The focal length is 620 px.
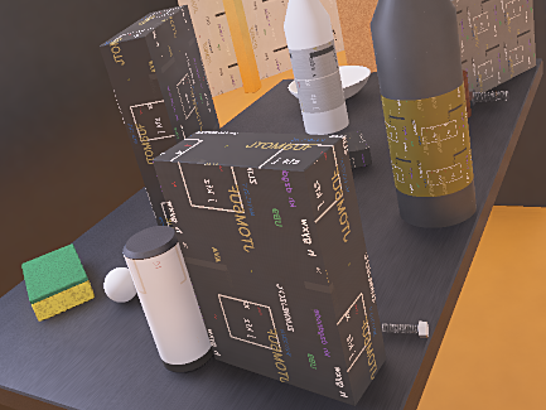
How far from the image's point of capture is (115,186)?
1303mm

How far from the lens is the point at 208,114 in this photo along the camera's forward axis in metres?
0.85

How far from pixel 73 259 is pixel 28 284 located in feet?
0.20

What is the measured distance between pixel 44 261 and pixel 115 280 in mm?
144

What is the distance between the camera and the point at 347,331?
0.49m

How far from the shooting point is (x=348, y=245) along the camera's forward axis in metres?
0.48

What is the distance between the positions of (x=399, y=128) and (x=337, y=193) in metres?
0.25

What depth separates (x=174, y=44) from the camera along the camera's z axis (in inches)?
29.61

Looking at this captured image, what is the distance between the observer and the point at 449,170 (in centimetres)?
69.0

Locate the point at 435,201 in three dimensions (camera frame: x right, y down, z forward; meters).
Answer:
(0.180, -0.005, 0.706)

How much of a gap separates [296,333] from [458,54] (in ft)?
1.12

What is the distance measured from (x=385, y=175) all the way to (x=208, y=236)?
0.42 m

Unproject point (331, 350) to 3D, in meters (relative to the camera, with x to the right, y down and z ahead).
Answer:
(0.045, 0.112, 0.494)

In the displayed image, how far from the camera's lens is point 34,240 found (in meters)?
1.13

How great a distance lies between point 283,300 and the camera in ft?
1.63

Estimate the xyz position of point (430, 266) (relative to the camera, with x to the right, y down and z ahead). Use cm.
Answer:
(16.2, 6.3, 65.8)

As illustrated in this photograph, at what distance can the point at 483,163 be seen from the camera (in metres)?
0.84
